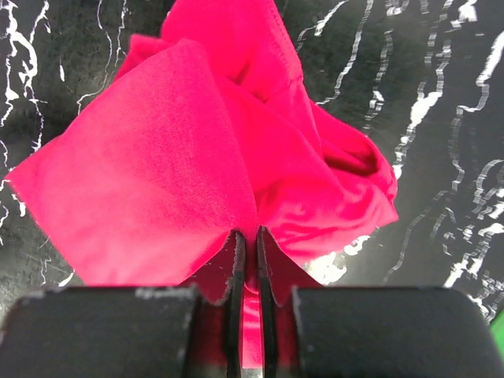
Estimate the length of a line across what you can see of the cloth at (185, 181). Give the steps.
Actual size ≈ 18.2 cm
Endpoints: (70, 264), (307, 95)
Size in the image = √((307 - 70)² + (264 - 95)²) = 291 px
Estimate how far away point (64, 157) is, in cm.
17.0
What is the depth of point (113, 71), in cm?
21.4
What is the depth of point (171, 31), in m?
0.180
